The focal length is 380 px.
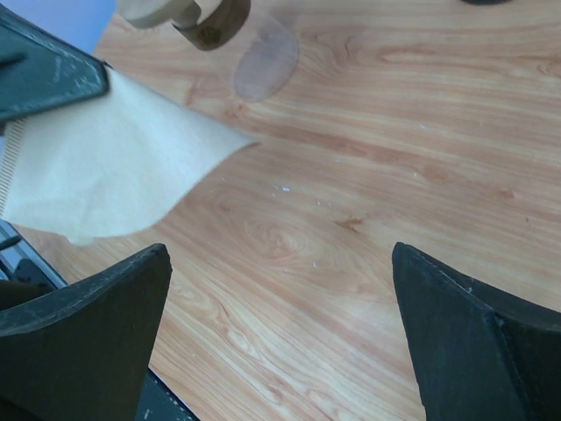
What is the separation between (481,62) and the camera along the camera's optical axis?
0.289 m

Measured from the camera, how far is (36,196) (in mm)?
187

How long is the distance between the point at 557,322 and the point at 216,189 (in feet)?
1.137

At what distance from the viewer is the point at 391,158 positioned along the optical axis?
303mm

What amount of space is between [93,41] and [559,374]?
0.807 m

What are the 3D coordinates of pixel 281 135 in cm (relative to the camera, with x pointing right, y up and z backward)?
(0.1, 7.4, -37.1)

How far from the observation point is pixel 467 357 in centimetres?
8.9

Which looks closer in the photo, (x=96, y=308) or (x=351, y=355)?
(x=96, y=308)

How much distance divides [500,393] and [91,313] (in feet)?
0.301

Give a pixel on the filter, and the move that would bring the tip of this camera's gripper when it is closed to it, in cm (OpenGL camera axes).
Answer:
(102,171), offset (-7.6, 3.5, -2.3)

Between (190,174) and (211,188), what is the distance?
0.258m

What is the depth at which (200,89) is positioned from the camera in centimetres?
46.4

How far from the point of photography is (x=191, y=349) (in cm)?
34.6

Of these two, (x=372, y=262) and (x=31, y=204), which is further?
(x=372, y=262)

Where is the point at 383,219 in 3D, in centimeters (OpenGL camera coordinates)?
(8.0, -0.7, -29.0)

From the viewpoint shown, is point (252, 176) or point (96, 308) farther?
point (252, 176)

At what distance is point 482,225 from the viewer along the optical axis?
0.253 meters

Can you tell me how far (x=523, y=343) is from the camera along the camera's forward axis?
2.67 inches
